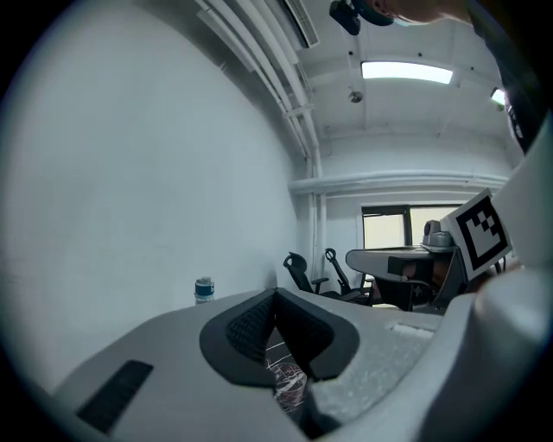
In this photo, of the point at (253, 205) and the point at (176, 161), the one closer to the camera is the point at (176, 161).
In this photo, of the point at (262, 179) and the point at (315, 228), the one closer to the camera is the point at (262, 179).
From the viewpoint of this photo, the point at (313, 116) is 1.84 meters away.
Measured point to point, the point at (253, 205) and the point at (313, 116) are 1.96 meters apart.
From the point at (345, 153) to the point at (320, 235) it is 1.57 meters.
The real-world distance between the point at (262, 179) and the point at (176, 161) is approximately 0.92 meters.
